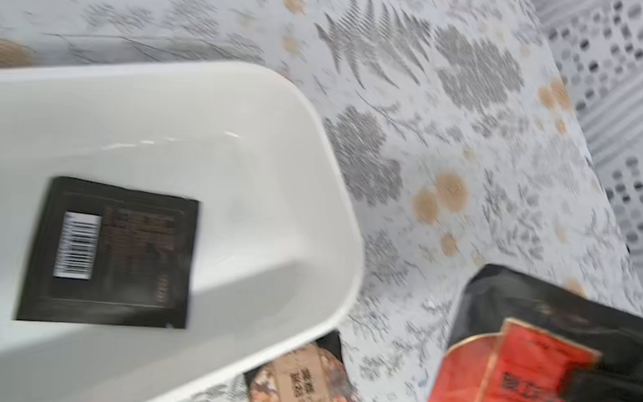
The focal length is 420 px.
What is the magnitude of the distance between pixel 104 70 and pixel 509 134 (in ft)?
1.389

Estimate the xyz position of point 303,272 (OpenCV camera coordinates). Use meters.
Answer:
(-0.012, 0.047, 0.298)

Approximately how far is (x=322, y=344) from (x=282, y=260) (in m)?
0.063

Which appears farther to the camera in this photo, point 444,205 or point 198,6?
point 444,205

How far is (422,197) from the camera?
39.6cm

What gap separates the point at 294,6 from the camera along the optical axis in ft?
1.284

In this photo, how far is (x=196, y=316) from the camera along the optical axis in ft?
0.875

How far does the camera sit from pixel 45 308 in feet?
0.751

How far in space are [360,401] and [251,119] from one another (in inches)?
8.09

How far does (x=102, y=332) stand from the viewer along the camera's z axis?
0.789 ft

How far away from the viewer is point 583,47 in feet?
2.021

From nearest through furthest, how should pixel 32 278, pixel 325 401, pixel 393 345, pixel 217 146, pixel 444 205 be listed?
1. pixel 32 278
2. pixel 325 401
3. pixel 217 146
4. pixel 393 345
5. pixel 444 205

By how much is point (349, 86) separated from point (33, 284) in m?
0.283

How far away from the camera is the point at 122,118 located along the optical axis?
26.4cm

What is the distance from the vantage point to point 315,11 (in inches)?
15.82

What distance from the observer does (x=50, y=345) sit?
0.227 metres

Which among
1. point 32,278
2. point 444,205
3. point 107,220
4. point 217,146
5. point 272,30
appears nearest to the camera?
point 32,278

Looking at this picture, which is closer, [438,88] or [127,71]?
[127,71]

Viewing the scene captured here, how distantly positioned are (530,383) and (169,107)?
0.800ft

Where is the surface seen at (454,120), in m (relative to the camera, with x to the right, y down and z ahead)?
(0.141, -0.079, 0.452)

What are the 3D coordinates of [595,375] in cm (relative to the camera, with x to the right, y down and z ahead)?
(10.8, 6.5, 16.7)

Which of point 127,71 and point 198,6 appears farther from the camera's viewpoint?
point 198,6

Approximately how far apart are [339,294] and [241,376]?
0.085 metres
